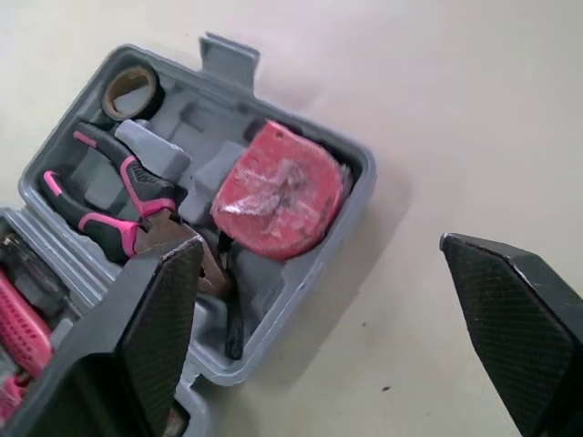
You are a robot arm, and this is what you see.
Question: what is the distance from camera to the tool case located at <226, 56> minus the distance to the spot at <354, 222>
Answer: around 1.4 inches

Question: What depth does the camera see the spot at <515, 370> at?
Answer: around 2.8 inches

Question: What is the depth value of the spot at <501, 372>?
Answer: around 3.0 inches

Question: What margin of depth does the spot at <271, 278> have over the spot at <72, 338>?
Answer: around 4.1 inches

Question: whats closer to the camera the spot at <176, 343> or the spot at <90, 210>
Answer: the spot at <176, 343>

